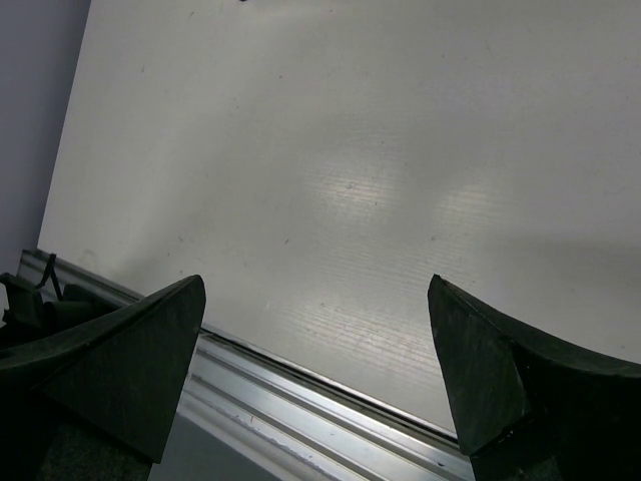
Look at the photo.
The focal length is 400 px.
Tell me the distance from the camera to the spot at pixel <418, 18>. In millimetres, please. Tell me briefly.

It's about 345 mm away.

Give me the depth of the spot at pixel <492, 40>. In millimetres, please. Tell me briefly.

Maybe 308 mm.

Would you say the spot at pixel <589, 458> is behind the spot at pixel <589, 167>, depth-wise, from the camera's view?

no

